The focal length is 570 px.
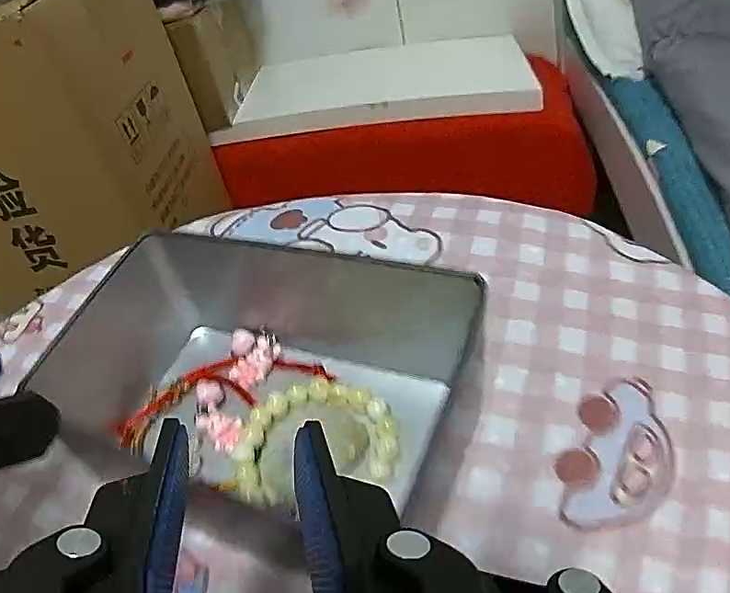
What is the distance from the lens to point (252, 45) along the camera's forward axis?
126.6 centimetres

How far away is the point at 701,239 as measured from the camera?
25.74 inches

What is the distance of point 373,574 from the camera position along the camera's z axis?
79 mm

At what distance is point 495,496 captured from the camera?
19.6cm

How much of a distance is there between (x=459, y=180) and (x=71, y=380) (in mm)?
1003

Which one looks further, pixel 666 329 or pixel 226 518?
pixel 666 329

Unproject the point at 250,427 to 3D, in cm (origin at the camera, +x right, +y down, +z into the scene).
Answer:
(-4.5, 5.2, 22.0)

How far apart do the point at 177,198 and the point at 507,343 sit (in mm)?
789

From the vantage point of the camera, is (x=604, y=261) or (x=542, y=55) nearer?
(x=604, y=261)

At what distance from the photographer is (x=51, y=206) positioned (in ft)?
2.56

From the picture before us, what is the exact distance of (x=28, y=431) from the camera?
11.7 centimetres

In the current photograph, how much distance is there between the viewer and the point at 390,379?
0.24 m

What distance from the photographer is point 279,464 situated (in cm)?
20.8

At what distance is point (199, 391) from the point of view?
0.24 metres

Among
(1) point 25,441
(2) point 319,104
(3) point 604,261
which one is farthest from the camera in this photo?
(2) point 319,104

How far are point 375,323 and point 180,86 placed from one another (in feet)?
2.92

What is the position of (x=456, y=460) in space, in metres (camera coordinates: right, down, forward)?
(0.033, 0.055, 0.189)

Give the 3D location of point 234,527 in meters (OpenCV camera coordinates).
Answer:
(-0.039, 0.074, 0.169)

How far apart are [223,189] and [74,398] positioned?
3.170 feet

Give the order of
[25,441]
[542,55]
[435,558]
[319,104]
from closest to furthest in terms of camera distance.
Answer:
1. [435,558]
2. [25,441]
3. [319,104]
4. [542,55]

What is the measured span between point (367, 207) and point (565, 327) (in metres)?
0.13

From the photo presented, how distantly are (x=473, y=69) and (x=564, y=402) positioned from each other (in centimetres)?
104.4

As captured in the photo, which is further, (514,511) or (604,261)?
(604,261)
